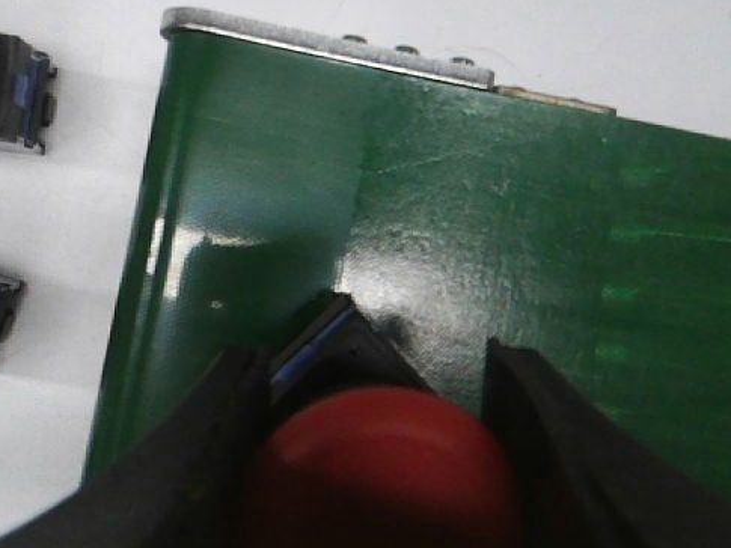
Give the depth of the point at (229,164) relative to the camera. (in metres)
Maybe 0.172 m.

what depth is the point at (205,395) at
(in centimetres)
Roughly 10.7 cm from the viewpoint.

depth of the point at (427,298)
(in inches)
The depth is 7.0 in.

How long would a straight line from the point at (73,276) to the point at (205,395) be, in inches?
About 5.7 in apart.

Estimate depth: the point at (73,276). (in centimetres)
It's roughly 23.4 cm from the lens.

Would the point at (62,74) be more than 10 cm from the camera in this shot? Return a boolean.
True

